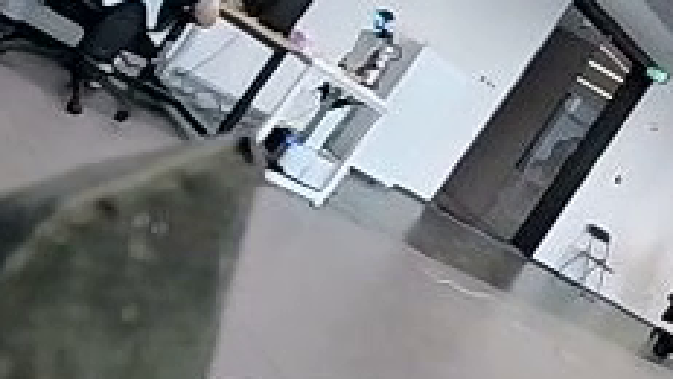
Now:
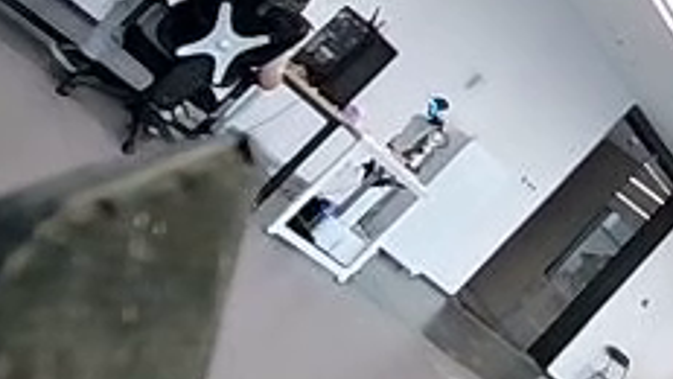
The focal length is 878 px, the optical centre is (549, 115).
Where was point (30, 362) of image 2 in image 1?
on the gripper
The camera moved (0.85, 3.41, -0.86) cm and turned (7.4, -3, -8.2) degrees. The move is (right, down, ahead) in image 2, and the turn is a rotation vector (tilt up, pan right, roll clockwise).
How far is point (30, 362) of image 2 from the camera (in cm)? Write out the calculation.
Match in image 1: it moves with the camera, so can't triangulate
Estimated depth ≈ 5.6 cm
